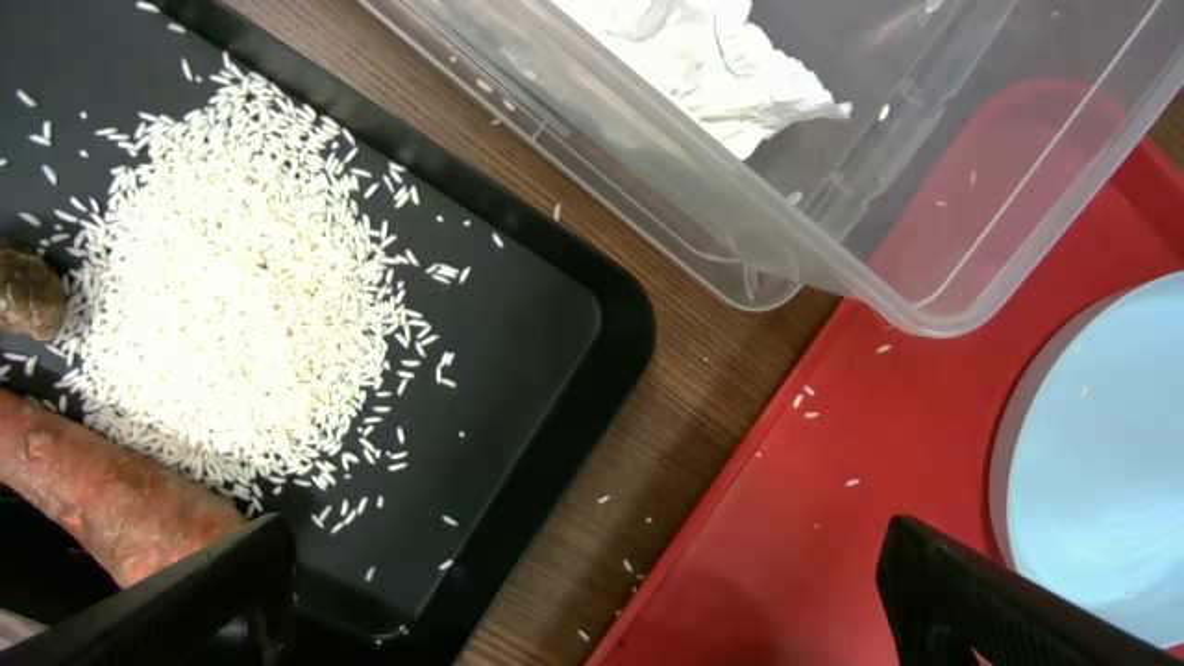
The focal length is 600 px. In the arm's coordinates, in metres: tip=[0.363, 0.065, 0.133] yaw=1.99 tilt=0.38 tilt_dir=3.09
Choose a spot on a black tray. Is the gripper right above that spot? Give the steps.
Black tray: at (544, 322)
Spot straight below the gripper: (526, 378)
Gap right in the image ≈ 0.007 m
Gap up in the image ≈ 0.021 m
Image right, in the arm's axes = (cos(yaw), sin(yaw)) = (cos(1.99), sin(1.99)) = (-0.407, 0.913)
Image up, in the arm's axes = (-sin(yaw), cos(yaw)) = (-0.913, -0.407)
Move = gap right × image right + gap up × image up = 0.007 × (-0.407, 0.913) + 0.021 × (-0.913, -0.407) = (-0.022, -0.002) m
Goal = tip + move = (0.363, 0.065) + (-0.022, -0.002) = (0.341, 0.063) m
Length of the move = √((-0.022)² + (-0.002)²) = 0.022 m
Lined up (within 0.02 m)? 0.022 ≥ 0.02, so no
